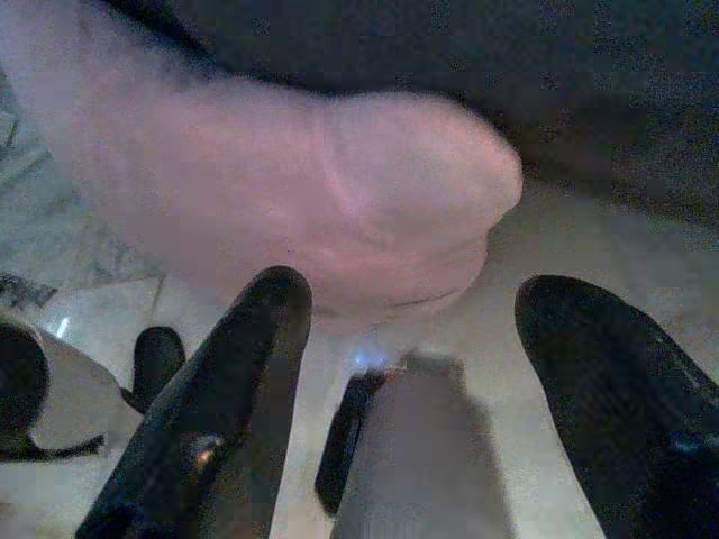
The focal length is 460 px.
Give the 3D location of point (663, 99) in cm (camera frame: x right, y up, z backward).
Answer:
(15.1, 8.2, -22.1)

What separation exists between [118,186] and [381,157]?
0.750 ft

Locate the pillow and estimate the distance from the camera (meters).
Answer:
(292, 180), 0.302 meters

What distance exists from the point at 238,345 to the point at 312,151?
23.9cm

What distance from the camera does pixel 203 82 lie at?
31.7 cm

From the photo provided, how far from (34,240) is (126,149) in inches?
18.23

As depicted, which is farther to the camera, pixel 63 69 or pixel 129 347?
pixel 129 347

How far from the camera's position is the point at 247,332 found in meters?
0.07

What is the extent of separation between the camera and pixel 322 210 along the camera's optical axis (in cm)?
30.9

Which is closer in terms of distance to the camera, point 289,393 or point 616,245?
point 289,393

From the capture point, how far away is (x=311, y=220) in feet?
1.04

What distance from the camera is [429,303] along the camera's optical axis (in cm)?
44.3

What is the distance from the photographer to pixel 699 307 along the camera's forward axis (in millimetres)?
547

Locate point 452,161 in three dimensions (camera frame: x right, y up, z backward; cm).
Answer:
(5.5, 6.0, -26.1)

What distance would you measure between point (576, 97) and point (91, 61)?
327 mm

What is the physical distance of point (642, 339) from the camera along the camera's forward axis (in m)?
0.07

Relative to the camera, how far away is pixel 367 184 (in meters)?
0.29
